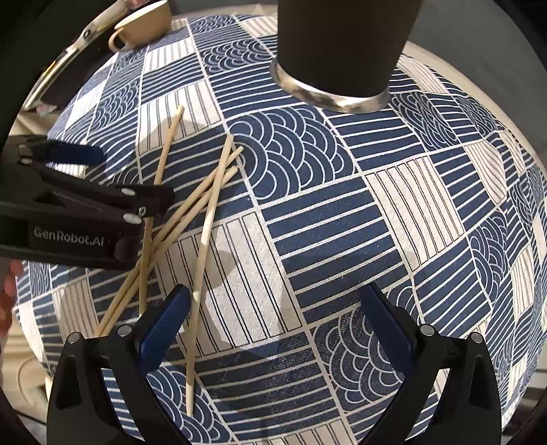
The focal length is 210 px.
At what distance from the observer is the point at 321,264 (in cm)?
11.8

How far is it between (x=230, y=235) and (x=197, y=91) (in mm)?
142

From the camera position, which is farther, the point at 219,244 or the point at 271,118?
the point at 271,118

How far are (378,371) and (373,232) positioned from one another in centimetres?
9.2

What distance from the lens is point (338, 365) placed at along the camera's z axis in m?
0.10

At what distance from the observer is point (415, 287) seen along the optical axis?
0.11 meters

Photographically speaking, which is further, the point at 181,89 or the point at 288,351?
the point at 181,89

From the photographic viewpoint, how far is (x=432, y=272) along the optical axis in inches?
4.47

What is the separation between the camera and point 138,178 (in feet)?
0.44

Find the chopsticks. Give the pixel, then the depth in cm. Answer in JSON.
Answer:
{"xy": [205, 194], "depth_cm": 12.7}

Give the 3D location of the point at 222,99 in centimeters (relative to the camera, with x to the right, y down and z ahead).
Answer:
(-4.3, -10.8, 15.1)

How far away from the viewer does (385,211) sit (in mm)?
125

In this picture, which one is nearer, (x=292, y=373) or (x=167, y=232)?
(x=292, y=373)

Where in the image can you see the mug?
[147,20]

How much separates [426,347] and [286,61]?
0.669 ft

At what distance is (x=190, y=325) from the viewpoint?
11.0 centimetres

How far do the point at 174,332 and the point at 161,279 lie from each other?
42mm

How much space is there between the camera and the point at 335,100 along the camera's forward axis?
142 millimetres

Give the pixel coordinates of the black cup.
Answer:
(342, 45)

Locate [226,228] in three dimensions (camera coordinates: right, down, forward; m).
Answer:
(-0.028, 0.000, 0.124)
